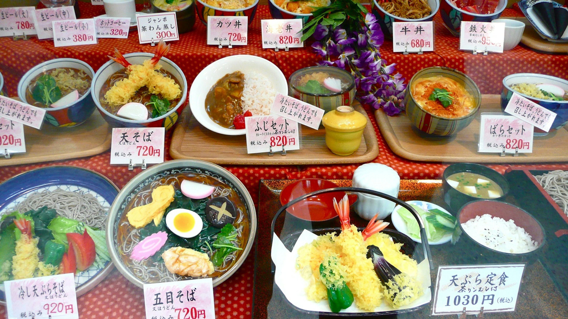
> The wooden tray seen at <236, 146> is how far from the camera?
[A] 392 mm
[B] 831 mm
B
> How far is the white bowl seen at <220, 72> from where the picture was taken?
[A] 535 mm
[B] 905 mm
B
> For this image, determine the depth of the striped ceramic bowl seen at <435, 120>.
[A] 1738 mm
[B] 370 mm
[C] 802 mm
C
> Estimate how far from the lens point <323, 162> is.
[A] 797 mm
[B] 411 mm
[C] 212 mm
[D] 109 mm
A
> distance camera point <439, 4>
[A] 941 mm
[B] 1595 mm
A
